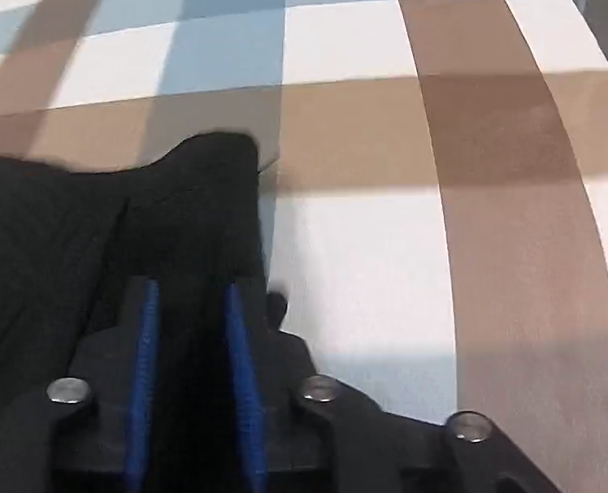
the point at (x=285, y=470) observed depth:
7.3 centimeters.
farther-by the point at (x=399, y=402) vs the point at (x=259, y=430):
8.1 centimeters.
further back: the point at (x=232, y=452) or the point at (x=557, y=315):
The point at (x=557, y=315).
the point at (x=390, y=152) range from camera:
21.2 centimeters.
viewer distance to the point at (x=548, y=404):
15.5 centimeters.
